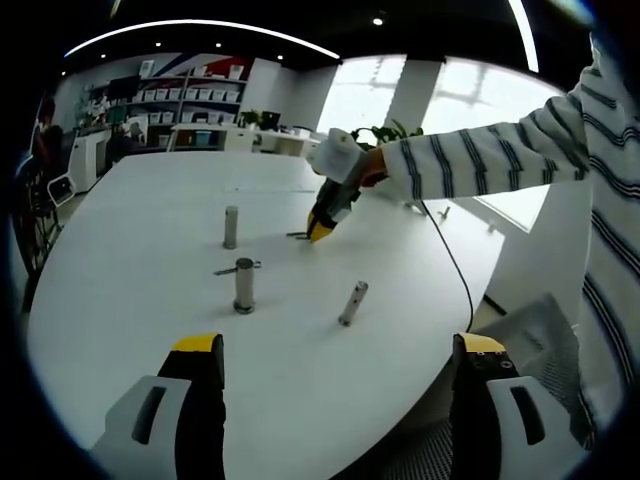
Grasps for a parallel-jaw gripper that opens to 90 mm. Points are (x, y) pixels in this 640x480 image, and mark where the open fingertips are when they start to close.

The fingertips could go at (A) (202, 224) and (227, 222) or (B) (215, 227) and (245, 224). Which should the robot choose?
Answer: B

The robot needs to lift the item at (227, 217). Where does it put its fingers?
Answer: [[218, 226], [243, 227]]

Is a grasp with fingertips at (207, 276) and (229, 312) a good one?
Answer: No

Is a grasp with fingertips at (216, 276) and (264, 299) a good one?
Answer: Yes

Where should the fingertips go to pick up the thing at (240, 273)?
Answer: [[219, 284], [262, 286]]

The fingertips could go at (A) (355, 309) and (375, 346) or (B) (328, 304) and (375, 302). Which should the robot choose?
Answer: B

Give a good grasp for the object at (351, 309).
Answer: [[339, 297], [366, 311]]

